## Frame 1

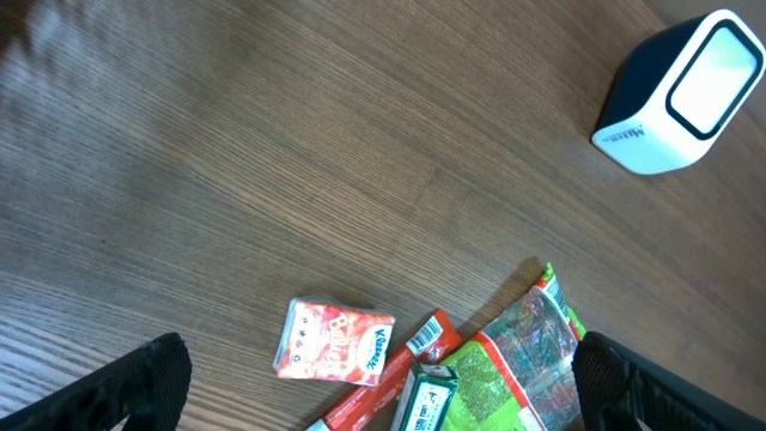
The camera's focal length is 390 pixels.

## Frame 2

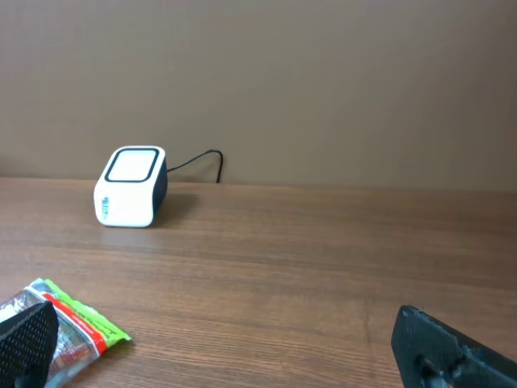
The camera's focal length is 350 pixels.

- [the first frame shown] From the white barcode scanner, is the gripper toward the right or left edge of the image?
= left
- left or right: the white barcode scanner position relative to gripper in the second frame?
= left
